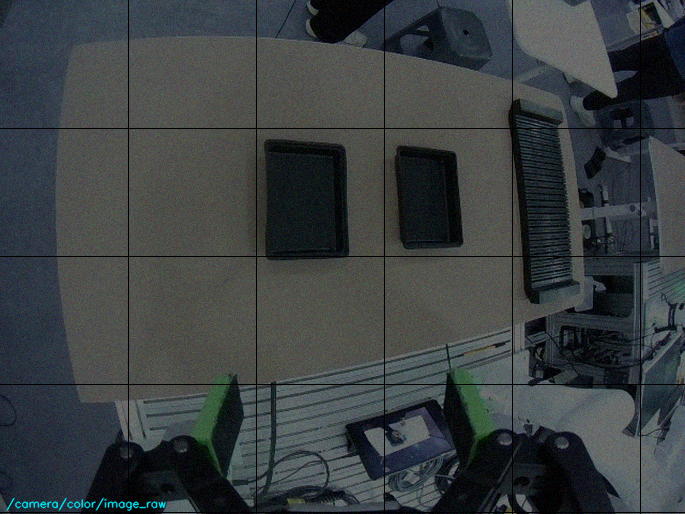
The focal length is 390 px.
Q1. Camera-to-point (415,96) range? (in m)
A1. 0.720

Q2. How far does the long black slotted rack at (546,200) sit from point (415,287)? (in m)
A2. 0.426

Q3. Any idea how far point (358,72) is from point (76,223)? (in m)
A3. 0.559

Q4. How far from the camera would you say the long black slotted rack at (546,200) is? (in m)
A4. 0.843

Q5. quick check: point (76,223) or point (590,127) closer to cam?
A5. point (76,223)

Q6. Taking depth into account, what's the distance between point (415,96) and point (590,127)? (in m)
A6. 2.574

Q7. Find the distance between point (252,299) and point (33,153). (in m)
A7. 1.255

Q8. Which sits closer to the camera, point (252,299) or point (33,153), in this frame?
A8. point (252,299)

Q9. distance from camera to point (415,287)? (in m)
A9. 0.721

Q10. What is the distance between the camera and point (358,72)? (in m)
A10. 0.671

